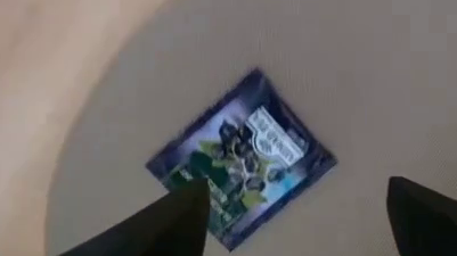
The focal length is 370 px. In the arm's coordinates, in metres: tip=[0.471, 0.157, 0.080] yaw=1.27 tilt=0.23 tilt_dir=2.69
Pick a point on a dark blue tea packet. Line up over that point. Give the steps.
Dark blue tea packet: at (247, 147)
Where the gripper would land: (282, 150)
Offset right in the image ≈ -0.017 m
Offset up in the image ≈ 0.001 m
Image right, in the arm's axes = (cos(yaw), sin(yaw)) = (cos(1.27), sin(1.27)) = (0.296, 0.955)
Image up, in the arm's axes = (-sin(yaw), cos(yaw)) = (-0.955, 0.296)
Move = offset right · image right + offset up · image up = -0.017 · (0.296, 0.955) + 0.001 · (-0.955, 0.296) = (-0.006, -0.016) m
Goal = tip + move = (0.471, 0.157) + (-0.006, -0.016) = (0.465, 0.141) m
Distance to move = √((-0.006)² + (-0.016)²) = 0.017 m
Already lined up (within 0.02 m)? 0.017 < 0.02, so yes
